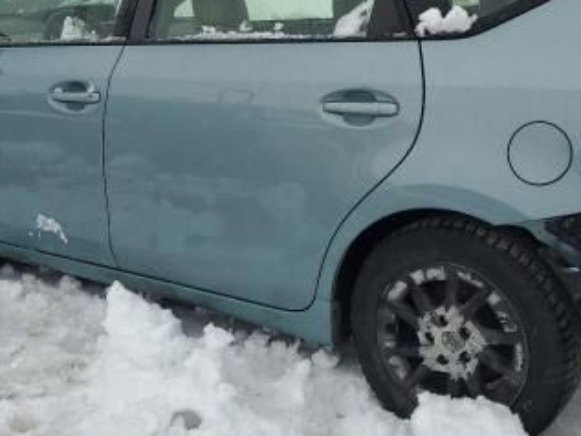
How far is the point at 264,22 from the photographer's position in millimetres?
2944

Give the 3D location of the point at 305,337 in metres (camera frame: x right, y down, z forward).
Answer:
(0.05, 0.40, 3.00)

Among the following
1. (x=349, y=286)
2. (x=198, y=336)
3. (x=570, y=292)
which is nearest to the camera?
(x=570, y=292)

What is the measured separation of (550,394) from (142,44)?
180 centimetres

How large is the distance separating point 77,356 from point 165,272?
0.43 m

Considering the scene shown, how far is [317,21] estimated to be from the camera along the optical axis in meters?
2.83

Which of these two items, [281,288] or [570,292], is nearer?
[570,292]

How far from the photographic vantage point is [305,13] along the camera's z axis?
9.44 feet

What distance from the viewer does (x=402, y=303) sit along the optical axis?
2717 mm

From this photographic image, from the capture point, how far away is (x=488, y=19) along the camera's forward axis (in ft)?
8.27

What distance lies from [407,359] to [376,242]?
371mm

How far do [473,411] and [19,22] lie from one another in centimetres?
238

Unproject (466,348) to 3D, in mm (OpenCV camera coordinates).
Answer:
(520, 384, 2652)

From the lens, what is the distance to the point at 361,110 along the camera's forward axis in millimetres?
2652

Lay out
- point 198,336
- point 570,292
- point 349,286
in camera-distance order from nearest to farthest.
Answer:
point 570,292, point 349,286, point 198,336

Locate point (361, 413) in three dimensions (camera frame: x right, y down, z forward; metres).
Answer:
(0.23, 0.61, 2.86)

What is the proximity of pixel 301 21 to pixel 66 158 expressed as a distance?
3.56ft

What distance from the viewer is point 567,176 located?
2.39 meters

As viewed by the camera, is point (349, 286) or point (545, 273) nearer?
point (545, 273)

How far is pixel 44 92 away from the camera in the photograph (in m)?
3.38

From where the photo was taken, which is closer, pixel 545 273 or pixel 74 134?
pixel 545 273

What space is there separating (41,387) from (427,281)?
4.46 feet

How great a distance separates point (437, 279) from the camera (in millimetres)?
2644
